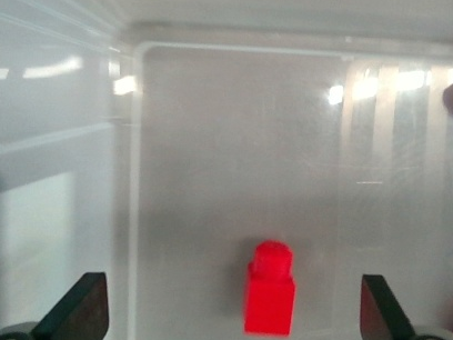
The length of the red block at x=269, y=288 is what?
6.1 cm
For my lab report, what is the width of the red block at x=269, y=288?
3.2 cm
How far does the red block at x=269, y=288 lie from the point of view of this shot?
27.3 cm
